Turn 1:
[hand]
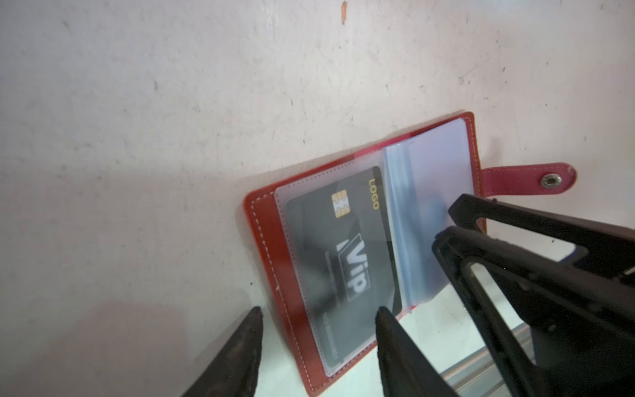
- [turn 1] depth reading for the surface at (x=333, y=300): 109 millimetres
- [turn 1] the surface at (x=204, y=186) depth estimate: 85 millimetres
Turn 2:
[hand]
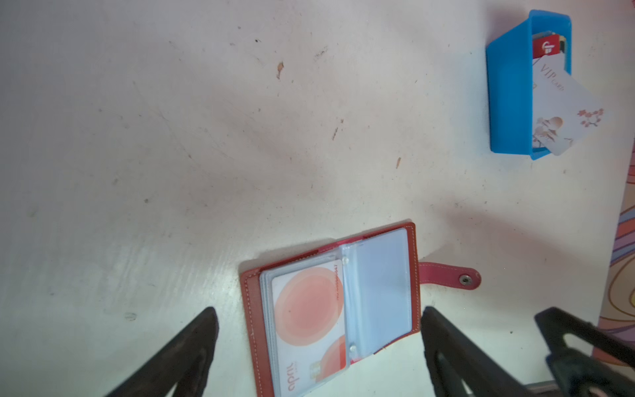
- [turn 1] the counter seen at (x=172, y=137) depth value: 79 millimetres
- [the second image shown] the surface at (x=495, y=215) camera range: 275 millimetres
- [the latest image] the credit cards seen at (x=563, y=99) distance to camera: 227 millimetres
